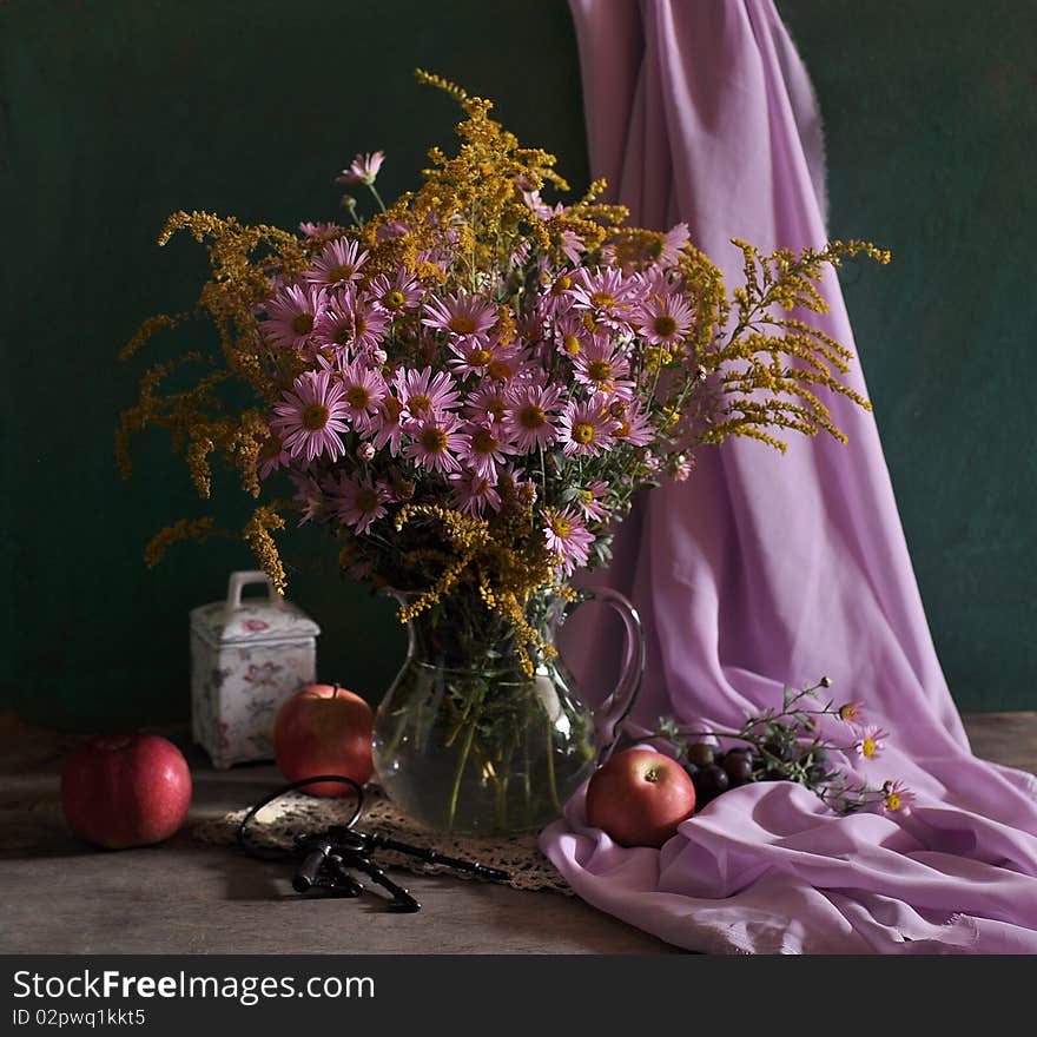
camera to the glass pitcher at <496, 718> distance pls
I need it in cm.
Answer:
Roughly 113.1 centimetres.
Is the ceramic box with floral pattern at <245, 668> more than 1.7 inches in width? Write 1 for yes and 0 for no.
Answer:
1
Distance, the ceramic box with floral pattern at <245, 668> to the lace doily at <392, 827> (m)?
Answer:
Roughly 0.181 metres.
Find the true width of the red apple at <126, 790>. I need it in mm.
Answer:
Roughly 78 millimetres.
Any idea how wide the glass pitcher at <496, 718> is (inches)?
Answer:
Roughly 6.2 inches.
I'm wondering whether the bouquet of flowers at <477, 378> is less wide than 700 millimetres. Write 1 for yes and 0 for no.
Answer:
1
